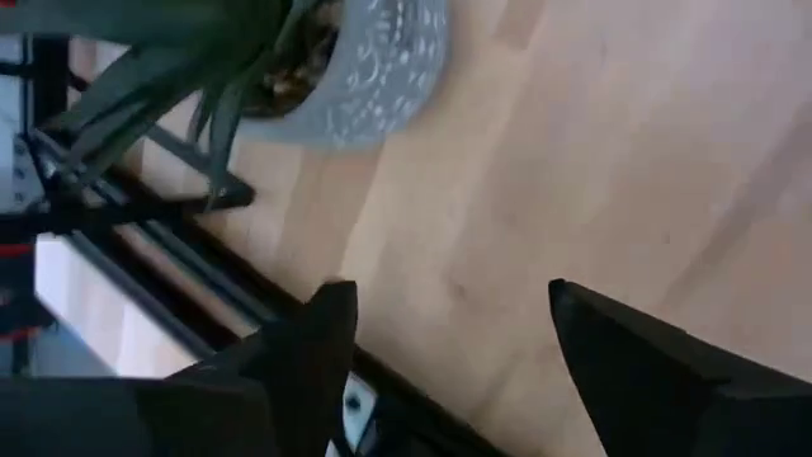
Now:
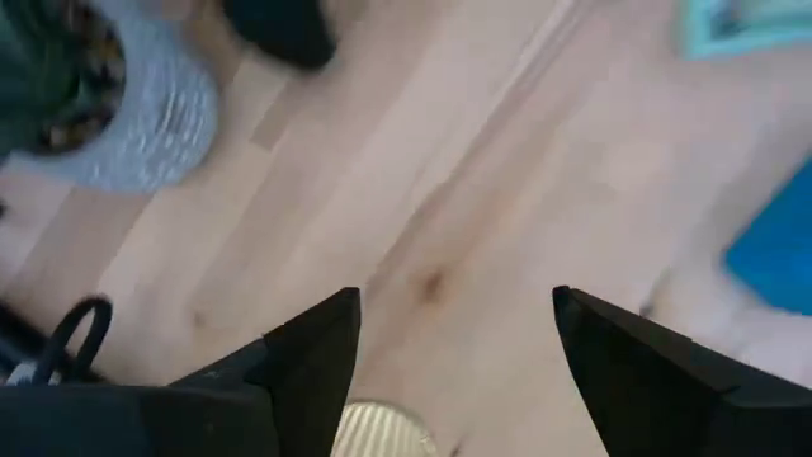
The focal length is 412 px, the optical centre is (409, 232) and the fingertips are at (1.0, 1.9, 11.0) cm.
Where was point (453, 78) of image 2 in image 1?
out of view
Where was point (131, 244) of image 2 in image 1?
[370, 207]
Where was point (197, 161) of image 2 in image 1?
[433, 84]
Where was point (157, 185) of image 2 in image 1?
[394, 125]
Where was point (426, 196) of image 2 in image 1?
out of view
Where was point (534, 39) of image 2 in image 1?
out of view
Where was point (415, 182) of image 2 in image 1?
out of view
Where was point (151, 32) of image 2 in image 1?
out of view
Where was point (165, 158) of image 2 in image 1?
[400, 85]
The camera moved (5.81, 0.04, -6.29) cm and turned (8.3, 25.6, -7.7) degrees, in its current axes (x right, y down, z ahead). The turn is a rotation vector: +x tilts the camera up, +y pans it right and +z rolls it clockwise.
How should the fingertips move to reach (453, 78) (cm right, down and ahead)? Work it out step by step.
Match in image 1: out of view, so can't triangulate
Estimated depth ≈ 22.6 cm
Right of the camera = (x - centre x) · depth / focal length = (453 - 409) · 22.6 / 412 = 2.4 cm
Down from the camera = (y - centre y) · depth / focal length = (78 - 232) · 22.6 / 412 = -8.4 cm
Offset = (right, down, depth) - fingertips = (2.4, -8.4, 22.6) - (1.0, 1.9, 11.0) = (1.4, -10.3, 11.6) cm
Would the fingertips close on that exact spot? no
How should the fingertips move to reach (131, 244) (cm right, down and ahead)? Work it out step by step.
Match in image 1: (370, 207)
Lens distortion: small, but the shift is too small to rely on once the turn is undone
Estimated depth ≈ 23.8 cm
Right of the camera ≈ -16.3 cm
Down from the camera ≈ 0.7 cm
Offset = (right, down, depth) - fingertips = (-16.3, 0.7, 23.8) - (1.0, 1.9, 11.0) = (-17.3, -1.2, 12.8) cm
Would the fingertips close on that exact spot? no
